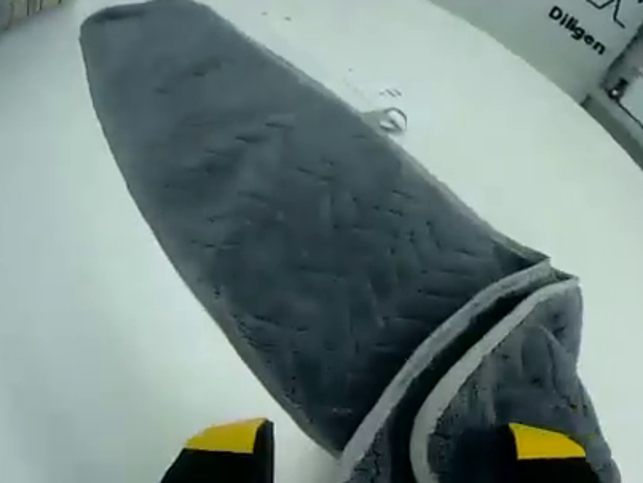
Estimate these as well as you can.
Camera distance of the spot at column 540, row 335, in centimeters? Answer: About 12.8 cm.
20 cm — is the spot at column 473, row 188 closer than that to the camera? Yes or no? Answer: no
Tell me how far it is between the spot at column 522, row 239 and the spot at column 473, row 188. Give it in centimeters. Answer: My estimate is 5.6 cm.
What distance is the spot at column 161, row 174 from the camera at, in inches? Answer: Roughly 7.1 in.
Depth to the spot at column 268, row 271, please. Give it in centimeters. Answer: Roughly 15.6 cm.
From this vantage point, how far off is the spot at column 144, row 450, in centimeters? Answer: 10.6 cm, roughly.
